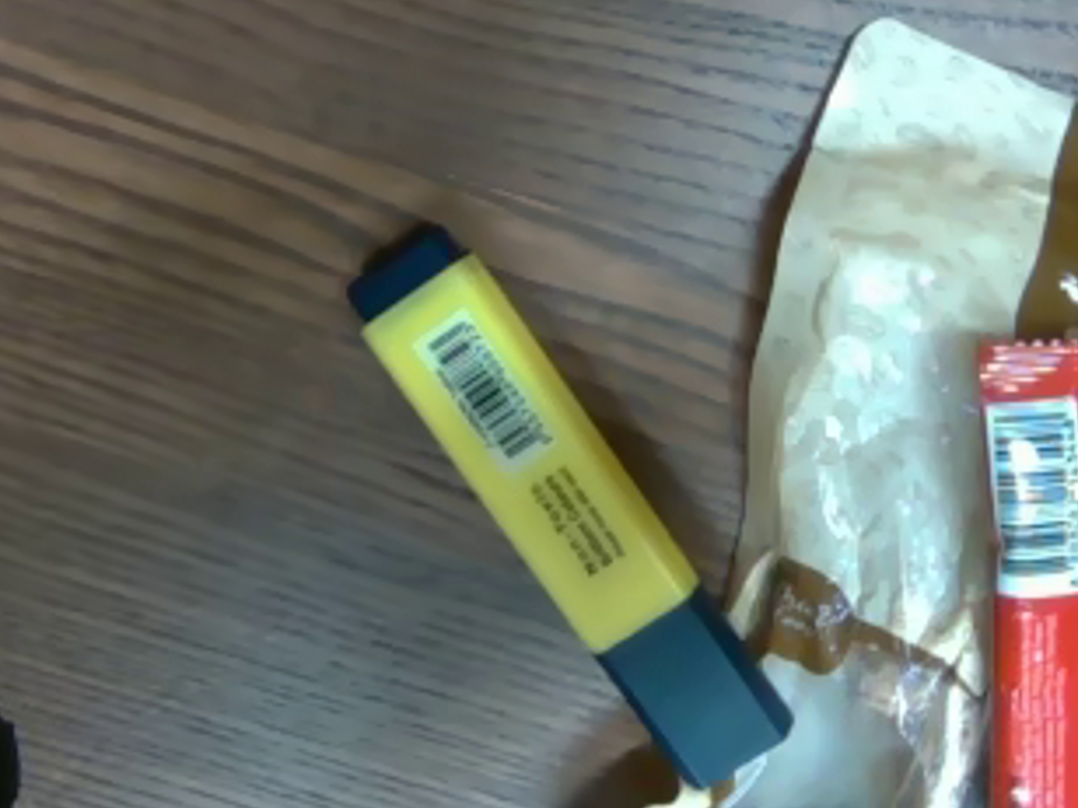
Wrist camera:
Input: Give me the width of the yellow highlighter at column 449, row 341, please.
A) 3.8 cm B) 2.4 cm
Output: B)
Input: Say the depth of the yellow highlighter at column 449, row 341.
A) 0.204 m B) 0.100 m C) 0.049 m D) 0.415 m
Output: A)
